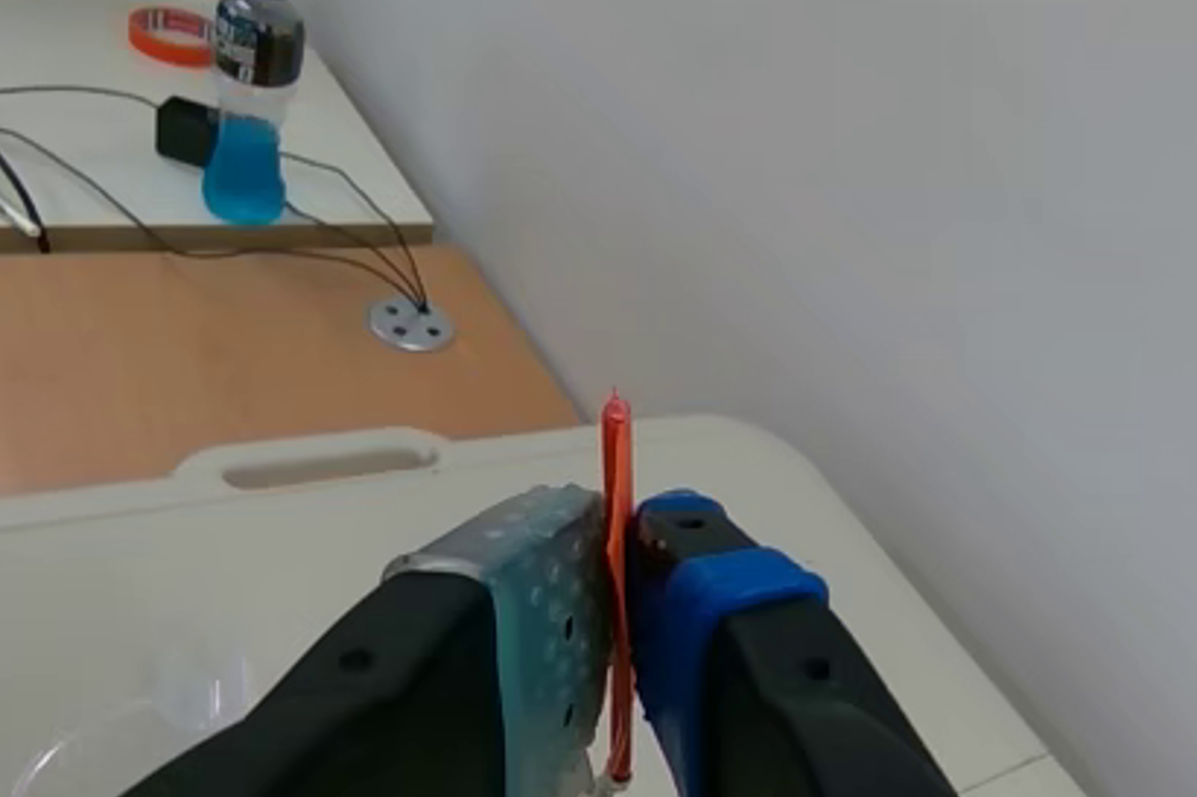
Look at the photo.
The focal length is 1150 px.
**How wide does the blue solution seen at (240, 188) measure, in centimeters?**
about 6.0 cm

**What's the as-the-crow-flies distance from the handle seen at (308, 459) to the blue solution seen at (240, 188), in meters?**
about 0.563 m

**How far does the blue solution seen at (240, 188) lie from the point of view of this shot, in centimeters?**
about 101.0 cm

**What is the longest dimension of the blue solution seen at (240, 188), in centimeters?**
about 9.2 cm

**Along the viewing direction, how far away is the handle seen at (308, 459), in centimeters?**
about 56.6 cm

